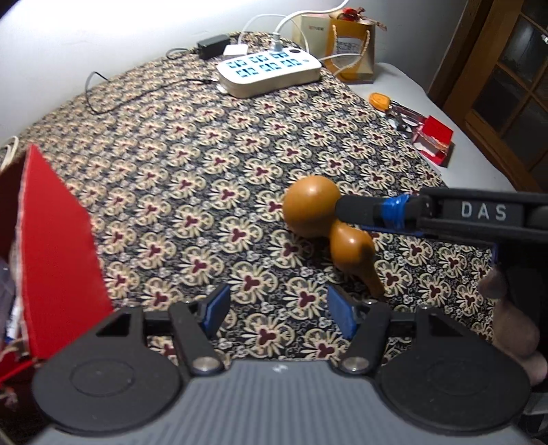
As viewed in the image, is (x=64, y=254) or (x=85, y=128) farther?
(x=85, y=128)

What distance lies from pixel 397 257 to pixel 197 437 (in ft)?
0.820

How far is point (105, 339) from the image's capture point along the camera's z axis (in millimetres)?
59

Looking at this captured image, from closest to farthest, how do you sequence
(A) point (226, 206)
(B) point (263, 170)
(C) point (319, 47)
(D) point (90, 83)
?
(A) point (226, 206) → (B) point (263, 170) → (D) point (90, 83) → (C) point (319, 47)

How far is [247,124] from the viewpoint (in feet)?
1.061

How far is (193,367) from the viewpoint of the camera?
0.057 meters

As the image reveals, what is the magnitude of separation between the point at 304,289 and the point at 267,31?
60.4 centimetres

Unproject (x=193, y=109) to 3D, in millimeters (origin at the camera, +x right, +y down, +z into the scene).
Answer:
(-133, -177, 335)

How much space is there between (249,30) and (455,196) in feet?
2.034

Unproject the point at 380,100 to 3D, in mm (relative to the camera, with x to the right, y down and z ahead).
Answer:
(250, -324, 559)

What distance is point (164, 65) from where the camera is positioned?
0.409 m

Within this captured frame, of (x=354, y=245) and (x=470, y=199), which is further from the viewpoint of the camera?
(x=354, y=245)

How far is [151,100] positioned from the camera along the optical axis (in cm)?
34.8

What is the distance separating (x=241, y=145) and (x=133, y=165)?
0.143 m

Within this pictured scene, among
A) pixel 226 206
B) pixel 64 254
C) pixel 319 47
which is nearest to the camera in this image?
pixel 64 254

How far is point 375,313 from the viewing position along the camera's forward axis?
0.294 feet

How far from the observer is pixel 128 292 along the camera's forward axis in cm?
20.7

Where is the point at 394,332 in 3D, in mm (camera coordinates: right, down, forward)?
(43, 41, 86)

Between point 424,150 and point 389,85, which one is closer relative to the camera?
point 424,150

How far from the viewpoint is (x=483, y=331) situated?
0.207 m

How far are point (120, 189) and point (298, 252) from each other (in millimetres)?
224

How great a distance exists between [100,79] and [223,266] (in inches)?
20.55

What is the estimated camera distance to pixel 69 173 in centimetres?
26.9
